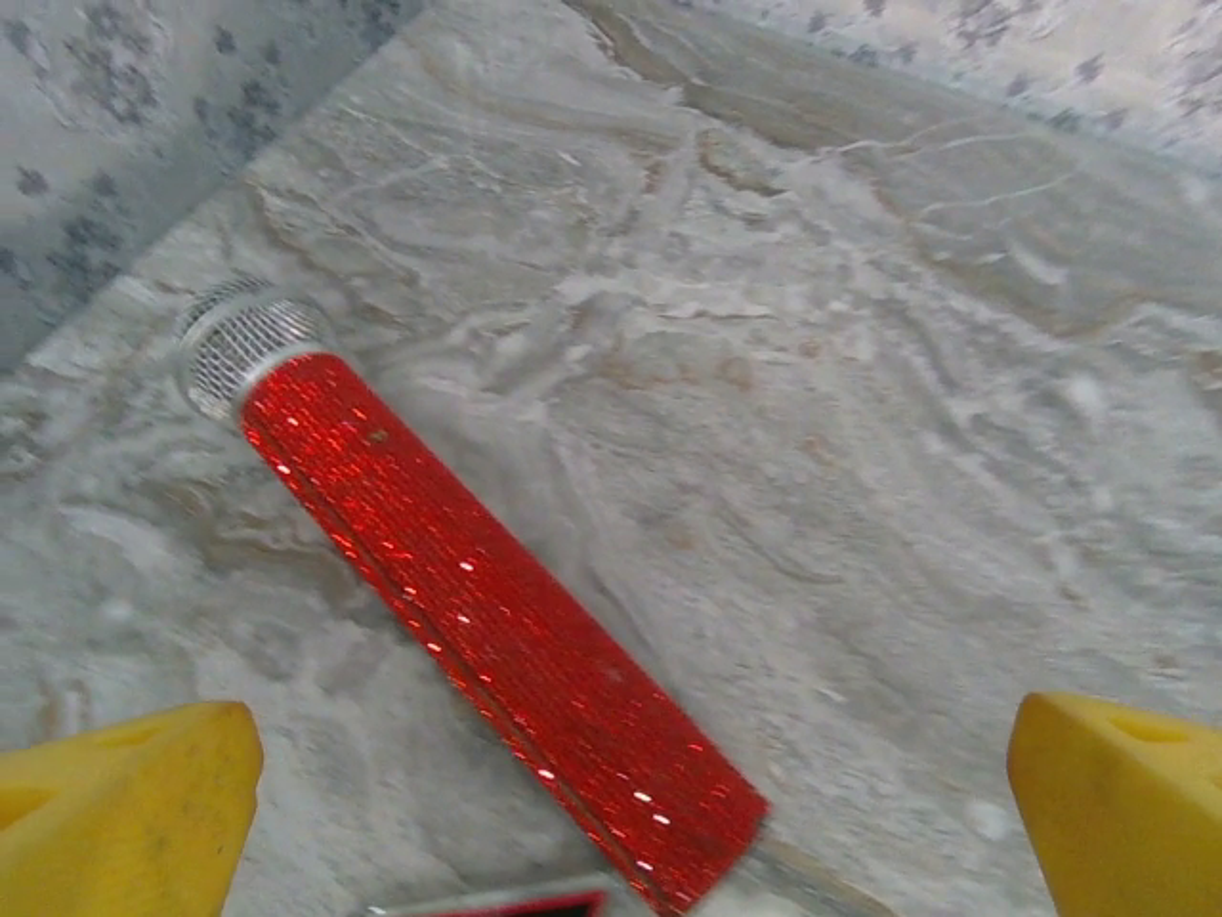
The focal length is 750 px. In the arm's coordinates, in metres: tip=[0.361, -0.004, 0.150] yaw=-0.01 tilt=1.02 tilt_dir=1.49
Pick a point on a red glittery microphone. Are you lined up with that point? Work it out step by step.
Red glittery microphone: at (575, 707)
Where the gripper would land if lowered straight down: (583, 837)
Error right in the picture ≈ -0.003 m
Error up in the picture ≈ 0.029 m
Picture right, in the arm's axes = (cos(yaw), sin(yaw)) = (cos(-0.01), sin(-0.01)) = (1.000, -0.010)
Picture up, in the arm's axes = (-sin(yaw), cos(yaw)) = (0.010, 1.000)
Move = error right × picture right + error up × picture up = -0.003 × (1.000, -0.010) + 0.029 × (0.010, 1.000) = (-0.003, 0.029) m
Target = tip + move = (0.361, -0.004) + (-0.003, 0.029) = (0.358, 0.025) m
Distance to move = √((-0.003)² + 0.029²) = 0.029 m
Lined up (within 0.02 m)? 0.029 ≥ 0.02, so no
